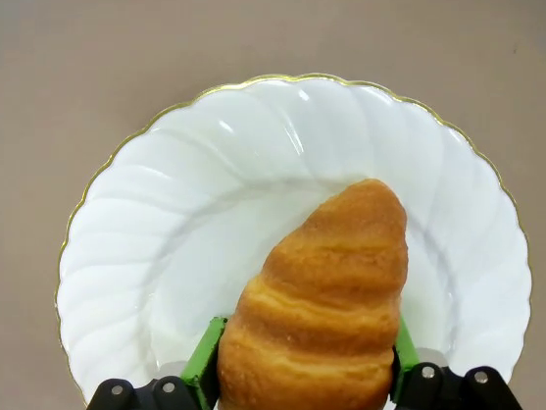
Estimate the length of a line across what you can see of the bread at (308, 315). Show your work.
Actual size ≈ 5.7 cm
Edges: (236, 305), (398, 328)
Size in pixels = √((398 - 236)² + (328 - 305)²) = 164 px
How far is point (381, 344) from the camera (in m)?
0.111
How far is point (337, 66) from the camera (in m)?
0.133
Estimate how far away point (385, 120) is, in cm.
12.5
